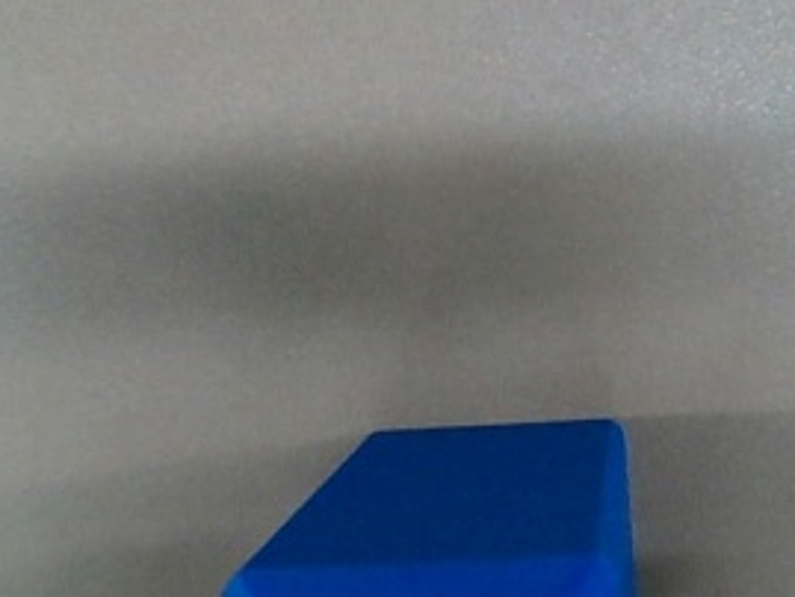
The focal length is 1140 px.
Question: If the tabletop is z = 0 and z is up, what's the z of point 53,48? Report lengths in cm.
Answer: 0.0 centimetres

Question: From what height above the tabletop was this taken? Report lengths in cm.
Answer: 19.4 centimetres

